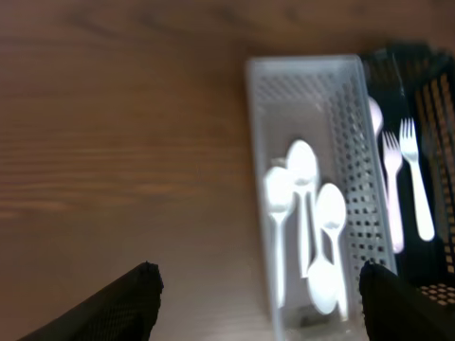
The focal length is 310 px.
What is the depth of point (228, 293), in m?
0.368
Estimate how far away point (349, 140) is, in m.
0.368
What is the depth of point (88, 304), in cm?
6.6
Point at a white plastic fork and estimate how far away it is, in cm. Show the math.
Location: (409, 150)
Edges: (404, 119), (427, 241)
Span in the image = √((427 − 404)² + (241 − 119)²) = 124 px
Real span ≈ 16.4 cm
Distance = focal length × real span / span in the image = 310 × 16.4 / 124 = 41.0 cm
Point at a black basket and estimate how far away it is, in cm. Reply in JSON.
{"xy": [449, 265], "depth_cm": 37.9}
